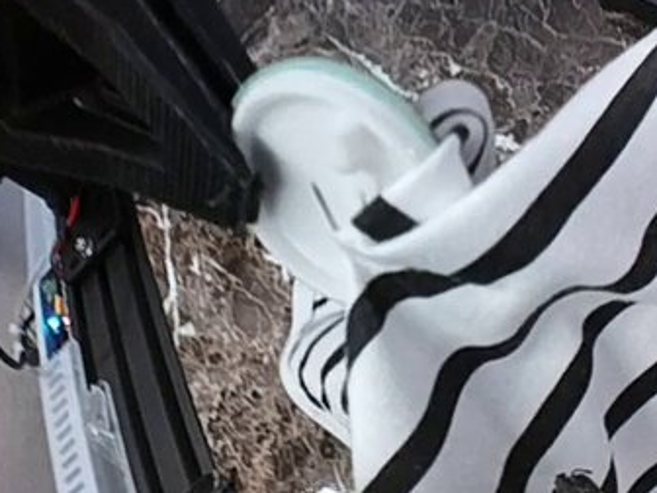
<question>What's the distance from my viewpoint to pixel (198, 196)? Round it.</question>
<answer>11cm</answer>
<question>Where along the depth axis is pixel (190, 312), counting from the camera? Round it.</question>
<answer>38cm</answer>
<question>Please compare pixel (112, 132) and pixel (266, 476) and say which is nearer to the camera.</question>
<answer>Pixel (112, 132)</answer>
